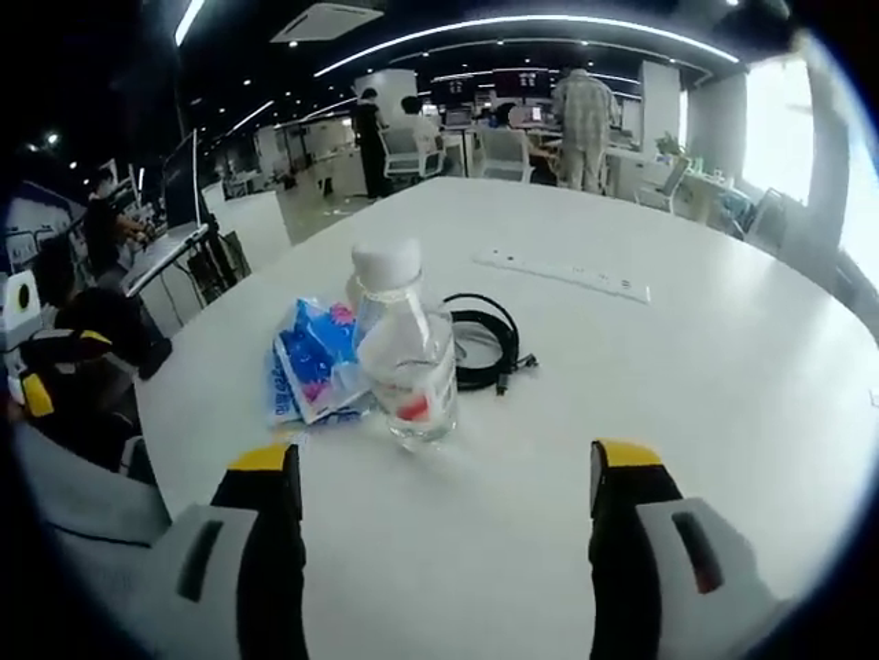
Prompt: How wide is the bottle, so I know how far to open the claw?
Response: ~5.6 centimeters

